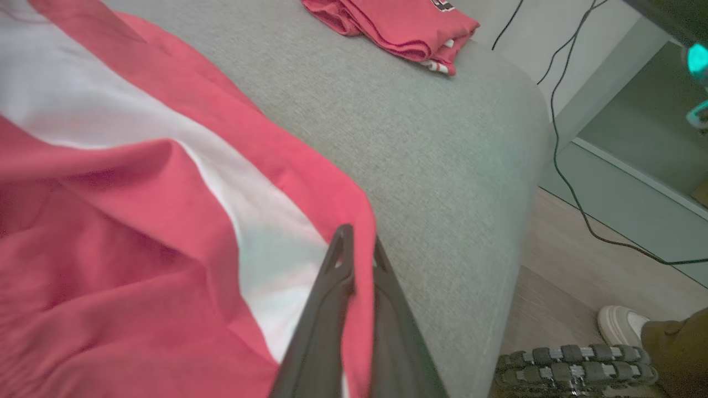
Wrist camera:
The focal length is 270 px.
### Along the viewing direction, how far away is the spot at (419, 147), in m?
0.199

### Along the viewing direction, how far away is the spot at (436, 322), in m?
0.140

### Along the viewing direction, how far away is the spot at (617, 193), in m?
0.702

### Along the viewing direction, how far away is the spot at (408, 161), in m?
0.188

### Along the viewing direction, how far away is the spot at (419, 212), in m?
0.168

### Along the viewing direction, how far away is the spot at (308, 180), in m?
0.120

